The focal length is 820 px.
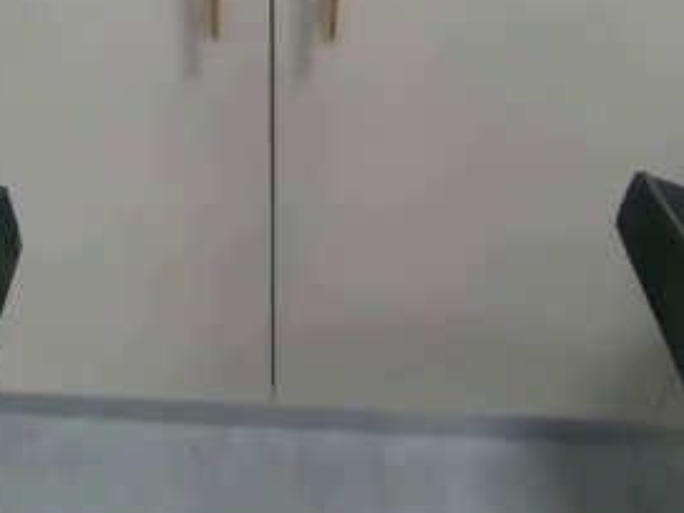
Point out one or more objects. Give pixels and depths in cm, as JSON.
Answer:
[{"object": "cabinet doors", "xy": [516, 81], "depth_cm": 61.4}]

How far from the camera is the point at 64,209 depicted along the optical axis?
2.269 ft

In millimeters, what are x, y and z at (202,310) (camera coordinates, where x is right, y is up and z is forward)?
(-137, -54, 782)

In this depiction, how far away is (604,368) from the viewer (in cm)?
83.7

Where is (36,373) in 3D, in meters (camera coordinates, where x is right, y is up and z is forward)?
(-0.327, -0.126, 0.843)

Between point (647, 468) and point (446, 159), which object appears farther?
point (647, 468)

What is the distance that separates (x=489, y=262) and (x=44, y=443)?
0.57m

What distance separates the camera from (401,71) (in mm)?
605

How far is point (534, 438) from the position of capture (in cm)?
99.9

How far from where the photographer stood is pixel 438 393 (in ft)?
2.86

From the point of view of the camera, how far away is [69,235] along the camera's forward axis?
0.71m

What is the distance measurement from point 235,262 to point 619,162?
33.4cm

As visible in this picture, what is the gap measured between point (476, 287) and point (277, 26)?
314 mm

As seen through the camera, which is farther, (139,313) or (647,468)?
(647,468)

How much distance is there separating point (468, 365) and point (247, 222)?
0.28 meters

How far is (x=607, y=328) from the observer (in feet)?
2.61

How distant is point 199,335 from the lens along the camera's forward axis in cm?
80.8

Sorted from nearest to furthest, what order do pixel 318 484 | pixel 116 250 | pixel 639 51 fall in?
pixel 639 51 < pixel 116 250 < pixel 318 484
